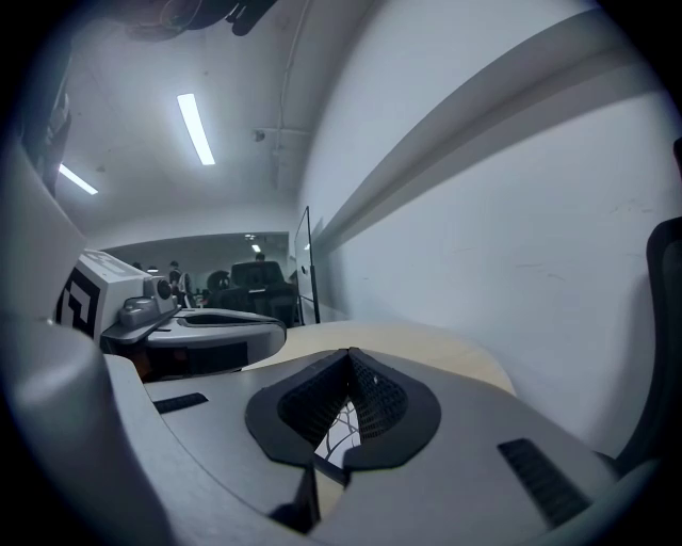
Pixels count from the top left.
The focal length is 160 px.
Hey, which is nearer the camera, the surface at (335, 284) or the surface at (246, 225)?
Closer: the surface at (335, 284)
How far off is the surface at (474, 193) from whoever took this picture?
Roughly 43 cm.
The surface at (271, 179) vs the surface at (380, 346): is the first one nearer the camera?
nope
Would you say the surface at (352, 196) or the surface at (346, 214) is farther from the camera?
The surface at (346, 214) is more distant.
